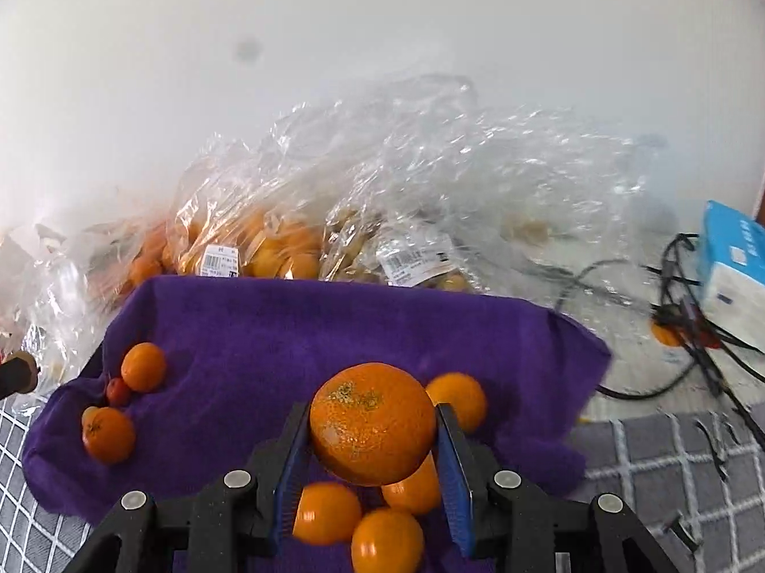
**Question:** Tell me how far into the scene the large orange mandarin near (373, 417) sits, measured from the camera. Give it in cm. Just the number.
**Answer:** 9.7

**Question:** Let's figure out how wide the large orange mandarin near (373, 417) is. Give it in cm. Just the number.
**Answer:** 3.8

